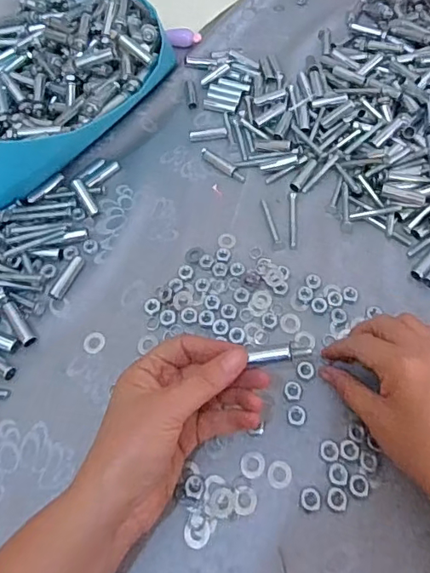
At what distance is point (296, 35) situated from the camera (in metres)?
0.584

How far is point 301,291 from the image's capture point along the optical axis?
1.429 feet

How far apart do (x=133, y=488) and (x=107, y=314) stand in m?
0.156

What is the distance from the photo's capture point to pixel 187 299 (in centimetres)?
43.8

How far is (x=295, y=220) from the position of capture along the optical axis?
0.467 meters

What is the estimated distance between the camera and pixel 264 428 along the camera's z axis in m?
0.396

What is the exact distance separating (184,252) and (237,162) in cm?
11.2

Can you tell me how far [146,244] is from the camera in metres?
0.468

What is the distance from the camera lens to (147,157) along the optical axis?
1.675ft

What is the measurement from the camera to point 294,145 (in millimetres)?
499

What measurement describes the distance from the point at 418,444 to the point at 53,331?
27.9cm

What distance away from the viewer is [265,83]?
21.34 inches

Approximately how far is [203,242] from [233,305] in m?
0.067

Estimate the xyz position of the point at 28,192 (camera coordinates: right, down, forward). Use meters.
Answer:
(-0.173, -0.093, 0.478)

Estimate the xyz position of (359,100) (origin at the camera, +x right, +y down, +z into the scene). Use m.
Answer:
(0.154, -0.198, 0.495)

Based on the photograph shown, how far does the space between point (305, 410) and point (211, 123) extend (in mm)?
301

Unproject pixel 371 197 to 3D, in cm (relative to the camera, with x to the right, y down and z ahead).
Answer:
(15.1, -8.8, 47.1)
